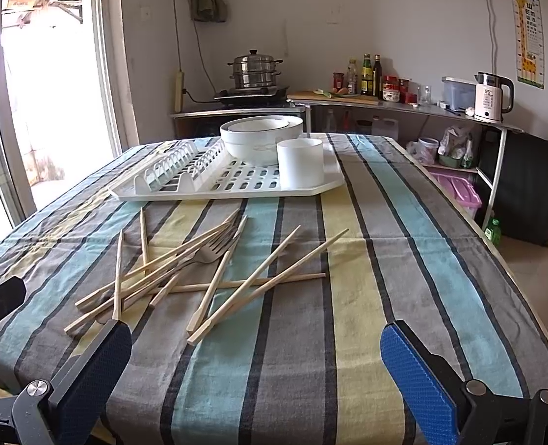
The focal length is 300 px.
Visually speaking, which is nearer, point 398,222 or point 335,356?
point 335,356

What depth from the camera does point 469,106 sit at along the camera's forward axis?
1.278 metres

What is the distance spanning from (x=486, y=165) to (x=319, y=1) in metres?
1.363

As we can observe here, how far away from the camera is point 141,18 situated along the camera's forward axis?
114.6 centimetres

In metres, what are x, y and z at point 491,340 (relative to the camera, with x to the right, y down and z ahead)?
(0.183, 0.093, 0.188)

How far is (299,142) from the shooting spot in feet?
1.505

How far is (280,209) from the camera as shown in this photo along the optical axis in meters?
0.399

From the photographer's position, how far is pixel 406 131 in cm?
163.7

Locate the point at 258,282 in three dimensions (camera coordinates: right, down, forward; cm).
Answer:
(-1.4, 5.5, 27.0)

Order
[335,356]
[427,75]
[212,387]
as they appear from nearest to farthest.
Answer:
[212,387], [335,356], [427,75]

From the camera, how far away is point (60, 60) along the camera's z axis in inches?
77.63

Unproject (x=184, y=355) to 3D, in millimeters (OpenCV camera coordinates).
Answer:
(-64, 97, 197)

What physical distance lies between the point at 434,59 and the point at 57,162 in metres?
3.591

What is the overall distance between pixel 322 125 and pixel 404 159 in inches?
45.44

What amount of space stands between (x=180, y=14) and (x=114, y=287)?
1.748 m

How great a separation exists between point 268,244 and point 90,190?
428mm

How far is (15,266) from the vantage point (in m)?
0.298

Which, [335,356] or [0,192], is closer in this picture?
[335,356]

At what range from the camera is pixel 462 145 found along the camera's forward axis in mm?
1454

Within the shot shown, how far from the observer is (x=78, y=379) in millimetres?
64

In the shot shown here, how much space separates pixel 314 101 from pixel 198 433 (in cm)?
138.2

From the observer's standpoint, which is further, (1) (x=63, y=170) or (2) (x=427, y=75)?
(1) (x=63, y=170)

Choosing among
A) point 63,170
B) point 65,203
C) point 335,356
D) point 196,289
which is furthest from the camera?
point 63,170
